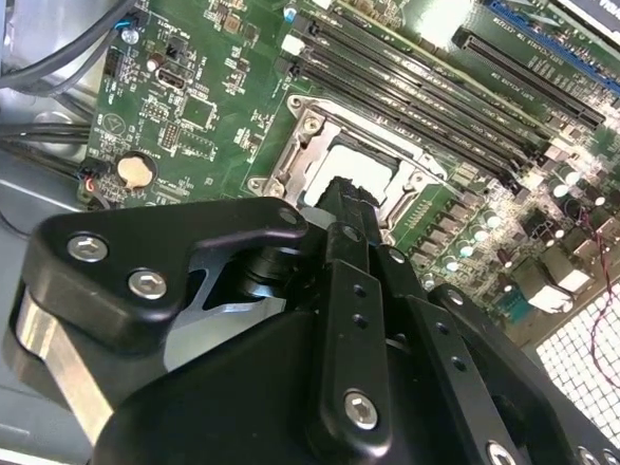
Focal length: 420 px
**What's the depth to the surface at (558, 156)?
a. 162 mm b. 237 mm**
b. 237 mm

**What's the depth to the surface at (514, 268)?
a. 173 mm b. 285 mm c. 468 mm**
b. 285 mm

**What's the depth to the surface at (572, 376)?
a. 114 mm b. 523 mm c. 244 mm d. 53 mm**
c. 244 mm

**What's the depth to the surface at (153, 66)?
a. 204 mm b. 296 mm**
a. 204 mm

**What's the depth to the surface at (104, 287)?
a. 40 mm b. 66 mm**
b. 66 mm

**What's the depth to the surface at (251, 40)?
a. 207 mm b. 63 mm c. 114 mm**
a. 207 mm

